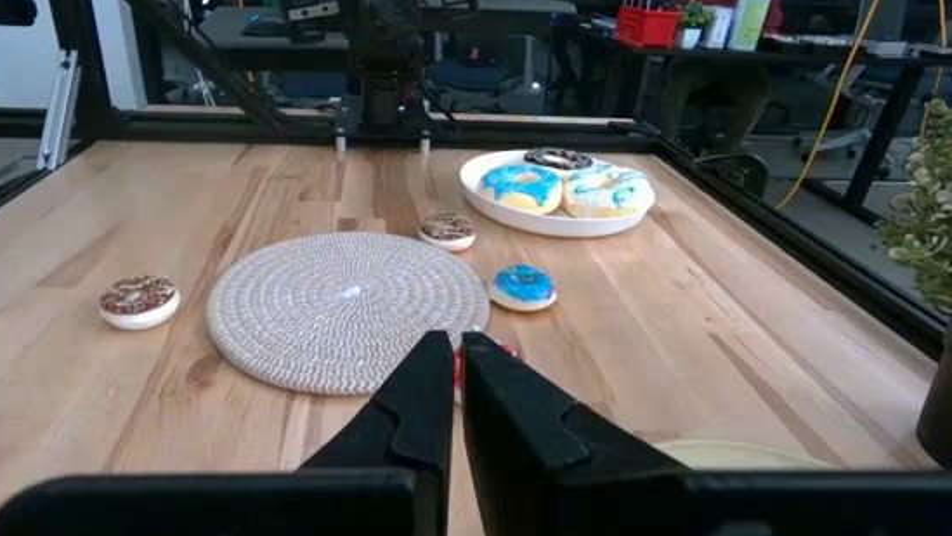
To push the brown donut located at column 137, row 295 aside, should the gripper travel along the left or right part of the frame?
left
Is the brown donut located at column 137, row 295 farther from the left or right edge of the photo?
right
